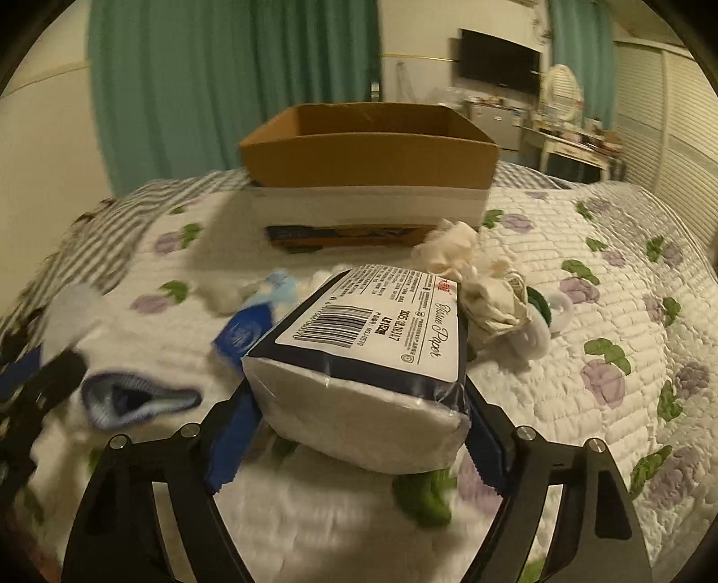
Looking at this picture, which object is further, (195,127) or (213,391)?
(195,127)

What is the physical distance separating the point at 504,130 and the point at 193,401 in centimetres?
198.1

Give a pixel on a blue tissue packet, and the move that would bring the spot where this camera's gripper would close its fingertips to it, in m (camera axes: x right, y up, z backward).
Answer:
(245, 334), offset (-0.066, 0.017, -0.022)

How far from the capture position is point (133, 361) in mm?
158

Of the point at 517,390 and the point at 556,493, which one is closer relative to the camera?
the point at 556,493

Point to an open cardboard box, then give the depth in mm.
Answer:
(368,180), 203 mm

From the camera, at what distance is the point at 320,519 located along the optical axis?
0.092m

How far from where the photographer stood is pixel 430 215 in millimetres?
228

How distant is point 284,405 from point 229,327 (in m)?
0.089

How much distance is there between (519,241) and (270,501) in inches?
12.02

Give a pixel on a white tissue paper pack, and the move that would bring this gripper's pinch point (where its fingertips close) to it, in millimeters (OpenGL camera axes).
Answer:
(373, 359), offset (4, 18, 43)

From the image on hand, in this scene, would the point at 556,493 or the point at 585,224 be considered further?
the point at 585,224

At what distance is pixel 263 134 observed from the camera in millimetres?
220

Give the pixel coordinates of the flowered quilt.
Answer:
(606, 314)

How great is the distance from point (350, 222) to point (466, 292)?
13.7cm

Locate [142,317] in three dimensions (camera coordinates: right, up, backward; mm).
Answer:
(-191, -15, -191)

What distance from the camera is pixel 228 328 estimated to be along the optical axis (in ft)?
0.521

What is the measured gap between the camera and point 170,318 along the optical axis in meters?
0.197

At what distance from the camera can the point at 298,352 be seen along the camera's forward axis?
0.288 ft

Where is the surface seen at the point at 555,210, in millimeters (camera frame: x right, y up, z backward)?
(271, 124, -292)

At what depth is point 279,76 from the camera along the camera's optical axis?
142.5 cm
